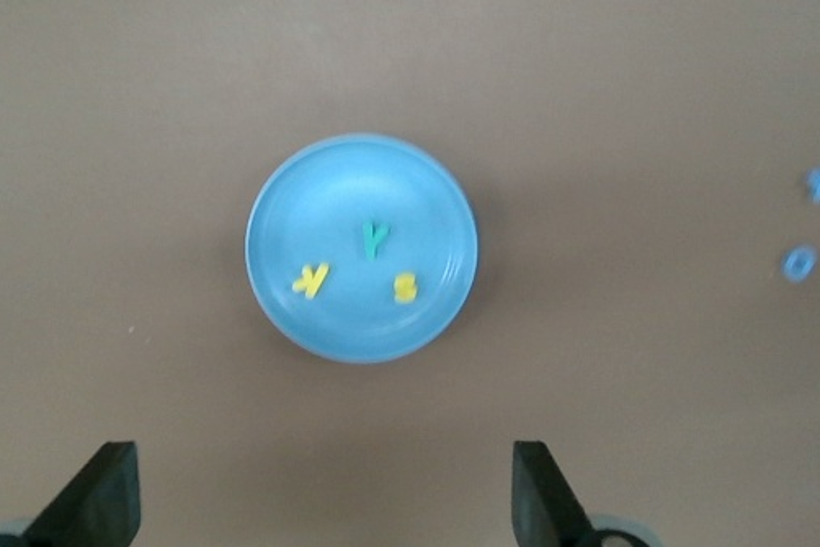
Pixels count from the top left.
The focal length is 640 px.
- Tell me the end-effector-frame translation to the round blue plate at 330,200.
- Left: 2.3 centimeters, up: 4.2 centimeters, forward: 39.5 centimeters
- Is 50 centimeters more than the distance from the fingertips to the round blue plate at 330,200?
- Yes
